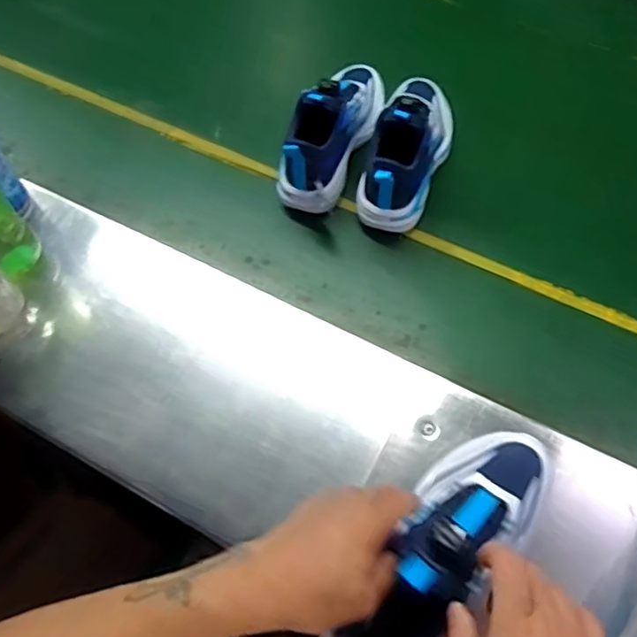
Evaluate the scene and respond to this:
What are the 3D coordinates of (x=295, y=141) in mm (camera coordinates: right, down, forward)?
(-24, -197, 655)

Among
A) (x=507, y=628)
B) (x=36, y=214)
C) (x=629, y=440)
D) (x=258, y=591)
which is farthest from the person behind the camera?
(x=36, y=214)

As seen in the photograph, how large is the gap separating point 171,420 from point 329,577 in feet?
0.836

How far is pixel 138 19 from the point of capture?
4.004ft

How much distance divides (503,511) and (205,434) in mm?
283

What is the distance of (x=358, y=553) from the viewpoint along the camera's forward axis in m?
0.410

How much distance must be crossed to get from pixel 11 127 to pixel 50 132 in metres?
0.070

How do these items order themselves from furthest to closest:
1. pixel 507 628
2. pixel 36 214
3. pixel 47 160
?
pixel 47 160
pixel 36 214
pixel 507 628

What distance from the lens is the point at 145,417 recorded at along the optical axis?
0.604 m

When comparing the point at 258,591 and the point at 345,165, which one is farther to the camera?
the point at 345,165

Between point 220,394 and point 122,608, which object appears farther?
point 220,394

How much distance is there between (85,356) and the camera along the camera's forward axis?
0.652 metres

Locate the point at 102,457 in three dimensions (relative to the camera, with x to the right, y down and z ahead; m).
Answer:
(-0.203, 0.130, 0.589)

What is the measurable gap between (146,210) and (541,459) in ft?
1.846

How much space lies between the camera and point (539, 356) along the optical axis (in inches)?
25.35

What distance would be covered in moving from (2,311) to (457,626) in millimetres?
544

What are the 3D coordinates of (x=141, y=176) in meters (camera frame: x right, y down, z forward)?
(-0.237, -0.193, 0.814)

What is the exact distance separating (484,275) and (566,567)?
1.044ft

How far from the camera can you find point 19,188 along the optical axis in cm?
71.2

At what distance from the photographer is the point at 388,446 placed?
582 mm

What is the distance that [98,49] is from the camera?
113.5cm

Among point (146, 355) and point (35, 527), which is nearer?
point (146, 355)

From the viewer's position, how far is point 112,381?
0.624 m
